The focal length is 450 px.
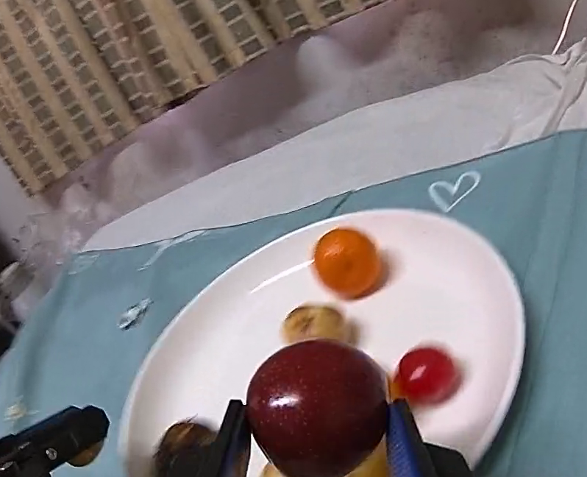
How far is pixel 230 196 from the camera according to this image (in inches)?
23.23

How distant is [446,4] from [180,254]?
79.7 cm

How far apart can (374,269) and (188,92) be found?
2.644 feet

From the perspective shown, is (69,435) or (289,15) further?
(289,15)

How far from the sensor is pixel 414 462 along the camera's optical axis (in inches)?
3.26

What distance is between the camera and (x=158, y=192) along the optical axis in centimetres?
130.1

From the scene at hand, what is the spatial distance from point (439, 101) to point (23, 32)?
115.0 centimetres

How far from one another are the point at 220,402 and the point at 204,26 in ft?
2.653

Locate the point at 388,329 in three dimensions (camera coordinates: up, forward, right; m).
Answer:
(-0.055, 0.269, 0.058)

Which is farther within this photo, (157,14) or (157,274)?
(157,14)

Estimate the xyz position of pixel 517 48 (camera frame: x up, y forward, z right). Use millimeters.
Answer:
(452, 883, 498)

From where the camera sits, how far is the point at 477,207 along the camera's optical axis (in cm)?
31.2

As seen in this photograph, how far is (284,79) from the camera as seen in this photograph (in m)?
1.053

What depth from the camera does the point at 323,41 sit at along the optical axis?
0.980 m

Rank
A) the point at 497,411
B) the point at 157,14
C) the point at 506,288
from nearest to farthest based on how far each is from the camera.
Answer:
1. the point at 497,411
2. the point at 506,288
3. the point at 157,14

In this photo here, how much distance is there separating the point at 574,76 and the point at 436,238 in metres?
0.272

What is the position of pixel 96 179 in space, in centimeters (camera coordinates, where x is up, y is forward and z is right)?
(19.6, 130.5, -60.8)

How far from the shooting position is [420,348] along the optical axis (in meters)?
0.212

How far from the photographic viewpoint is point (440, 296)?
0.265m

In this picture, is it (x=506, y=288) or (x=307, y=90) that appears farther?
(x=307, y=90)

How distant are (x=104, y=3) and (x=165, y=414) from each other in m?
0.896

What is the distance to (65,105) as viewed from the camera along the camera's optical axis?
113.0 cm

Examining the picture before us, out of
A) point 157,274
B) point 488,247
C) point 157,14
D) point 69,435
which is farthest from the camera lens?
point 157,14
